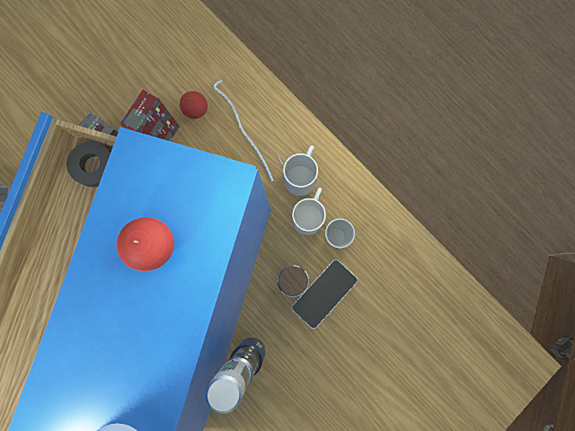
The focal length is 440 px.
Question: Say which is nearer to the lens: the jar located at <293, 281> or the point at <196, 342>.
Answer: The point at <196, 342>.

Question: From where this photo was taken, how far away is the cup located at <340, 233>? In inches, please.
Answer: 42.0 inches.

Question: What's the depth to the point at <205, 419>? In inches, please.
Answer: 38.1 inches.

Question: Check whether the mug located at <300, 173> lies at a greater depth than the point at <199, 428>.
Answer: Yep.

